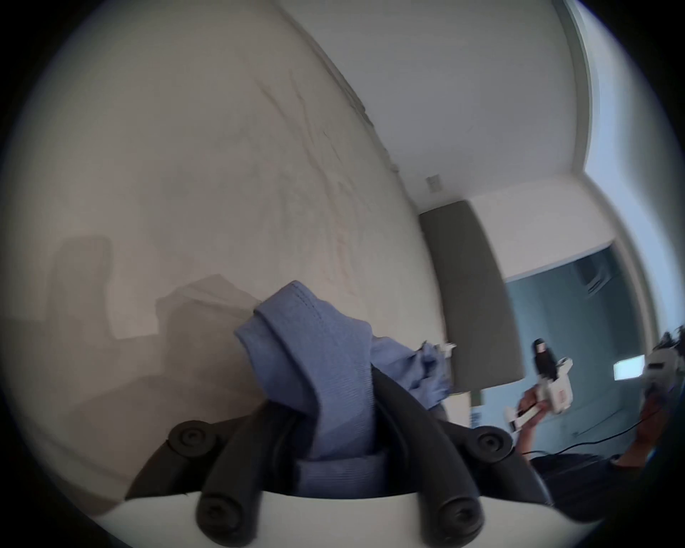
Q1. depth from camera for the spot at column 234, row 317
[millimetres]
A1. 119

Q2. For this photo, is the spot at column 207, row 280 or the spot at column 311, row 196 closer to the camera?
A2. spot at column 207, row 280

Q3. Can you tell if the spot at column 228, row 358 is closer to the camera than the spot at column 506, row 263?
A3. yep

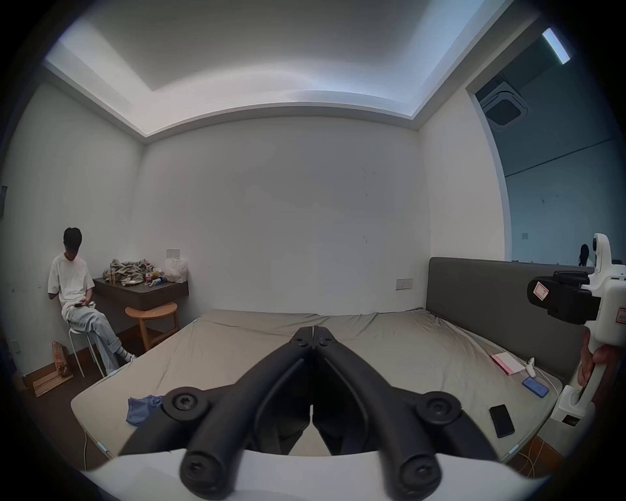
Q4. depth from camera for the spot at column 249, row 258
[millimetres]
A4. 1492

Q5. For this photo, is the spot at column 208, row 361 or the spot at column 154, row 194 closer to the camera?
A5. spot at column 208, row 361

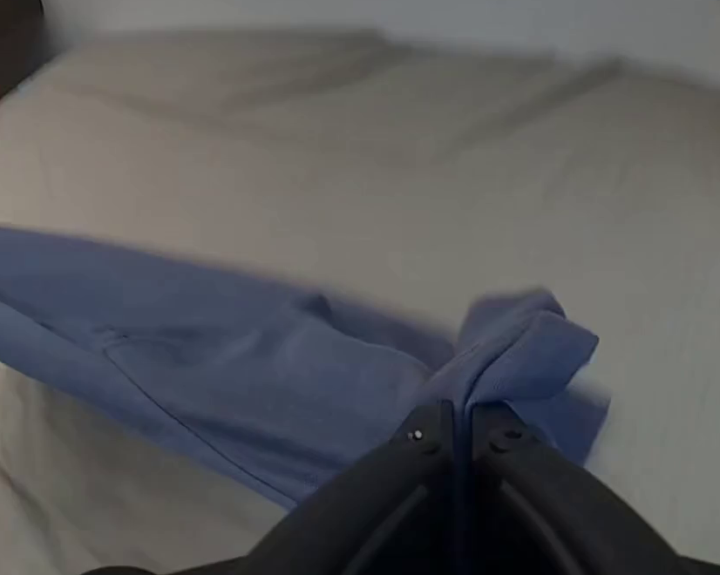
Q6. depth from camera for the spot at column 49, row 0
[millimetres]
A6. 1246

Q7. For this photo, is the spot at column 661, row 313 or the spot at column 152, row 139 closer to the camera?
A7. spot at column 661, row 313

